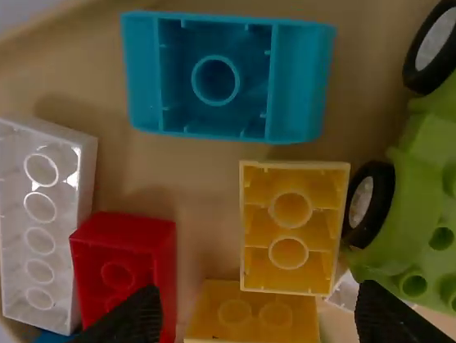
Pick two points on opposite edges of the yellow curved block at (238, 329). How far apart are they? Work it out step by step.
Real span ≈ 4.8 cm
Endpoints: (189, 325), (319, 338)
Span in the image = √((319 - 189)² + (338 - 325)²) = 131 px
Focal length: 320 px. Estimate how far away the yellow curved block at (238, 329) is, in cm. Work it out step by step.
Distance from the camera = focal length · real span / span in the image = 320 · 4.8 / 131 = 11.7 cm
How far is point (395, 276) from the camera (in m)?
0.096
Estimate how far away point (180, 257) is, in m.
0.138
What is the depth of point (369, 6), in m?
0.095
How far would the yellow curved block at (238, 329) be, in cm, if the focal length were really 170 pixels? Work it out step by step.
Distance from the camera = focal length · real span / span in the image = 170 · 4.8 / 131 = 6.2 cm
